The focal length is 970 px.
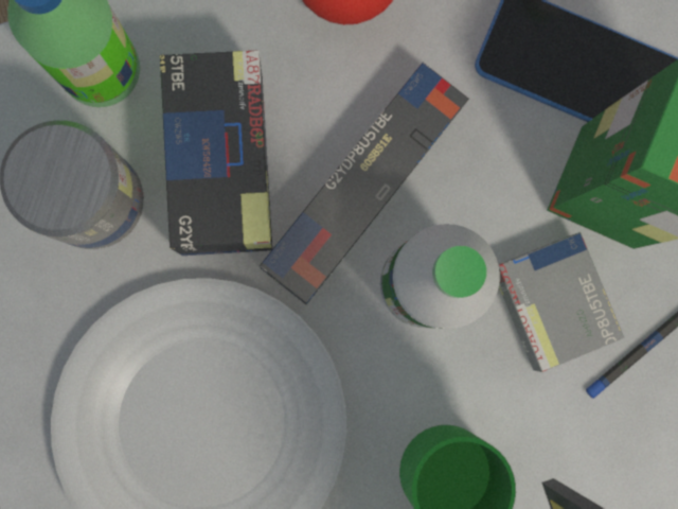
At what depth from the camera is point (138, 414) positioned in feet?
2.298

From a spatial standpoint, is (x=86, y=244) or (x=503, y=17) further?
(x=503, y=17)

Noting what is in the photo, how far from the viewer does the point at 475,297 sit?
0.584m

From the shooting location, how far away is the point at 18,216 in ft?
1.979

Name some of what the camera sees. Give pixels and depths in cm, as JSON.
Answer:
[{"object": "box", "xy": [677, 157], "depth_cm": 52.9}, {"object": "pencil", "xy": [649, 343], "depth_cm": 71.6}]

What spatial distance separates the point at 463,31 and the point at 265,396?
312 millimetres

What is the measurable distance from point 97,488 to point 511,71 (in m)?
0.429

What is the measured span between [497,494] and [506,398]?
0.252ft

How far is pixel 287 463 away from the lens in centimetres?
69.9

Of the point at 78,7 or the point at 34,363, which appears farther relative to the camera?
the point at 34,363

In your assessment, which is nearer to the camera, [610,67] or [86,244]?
[86,244]

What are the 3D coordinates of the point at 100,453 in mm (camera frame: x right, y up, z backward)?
(-171, -142, -692)

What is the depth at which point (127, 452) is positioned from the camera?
0.698m

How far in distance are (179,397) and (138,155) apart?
0.593 ft

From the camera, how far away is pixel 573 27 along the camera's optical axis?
0.731 m

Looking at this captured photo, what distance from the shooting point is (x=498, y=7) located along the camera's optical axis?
731 mm

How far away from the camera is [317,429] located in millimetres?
697

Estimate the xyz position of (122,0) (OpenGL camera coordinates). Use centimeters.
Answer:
(-16.2, 19.0, -72.6)
